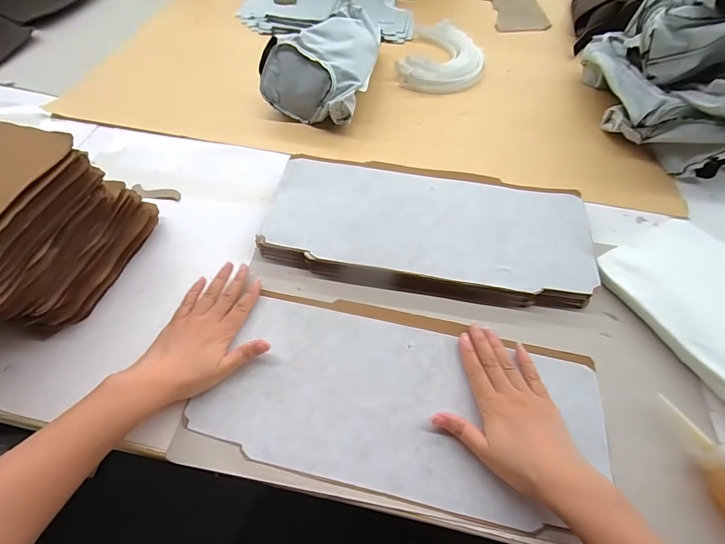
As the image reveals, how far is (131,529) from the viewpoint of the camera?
3.134 ft

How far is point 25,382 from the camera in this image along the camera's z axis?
0.38m

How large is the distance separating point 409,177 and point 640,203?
36.3 cm

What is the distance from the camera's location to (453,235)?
471 mm

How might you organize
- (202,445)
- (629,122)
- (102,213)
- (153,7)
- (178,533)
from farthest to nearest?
1. (178,533)
2. (153,7)
3. (629,122)
4. (102,213)
5. (202,445)

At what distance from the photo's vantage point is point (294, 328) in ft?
1.40

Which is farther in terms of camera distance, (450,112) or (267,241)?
(450,112)

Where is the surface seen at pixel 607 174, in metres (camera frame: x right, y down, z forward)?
(0.400, -0.159, 0.574)

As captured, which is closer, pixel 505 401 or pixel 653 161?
pixel 505 401

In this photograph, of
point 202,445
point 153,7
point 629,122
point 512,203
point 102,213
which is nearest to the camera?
point 202,445

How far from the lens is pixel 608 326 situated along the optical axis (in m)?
0.43

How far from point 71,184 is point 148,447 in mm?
282

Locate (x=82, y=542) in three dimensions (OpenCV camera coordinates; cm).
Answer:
(-70.3, 68.1, 88.6)

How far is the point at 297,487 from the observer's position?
1.102 feet

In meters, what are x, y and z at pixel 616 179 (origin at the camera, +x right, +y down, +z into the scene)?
(0.411, -0.151, 0.571)

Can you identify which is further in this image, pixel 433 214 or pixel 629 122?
pixel 629 122

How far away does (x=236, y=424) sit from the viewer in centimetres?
36.0

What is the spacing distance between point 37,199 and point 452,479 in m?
0.49

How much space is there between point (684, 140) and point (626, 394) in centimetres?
41.9

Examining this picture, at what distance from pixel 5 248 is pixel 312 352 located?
0.31 m

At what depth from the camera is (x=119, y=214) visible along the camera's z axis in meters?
0.44

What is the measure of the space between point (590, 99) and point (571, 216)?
34.1cm

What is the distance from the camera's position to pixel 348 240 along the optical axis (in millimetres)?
461
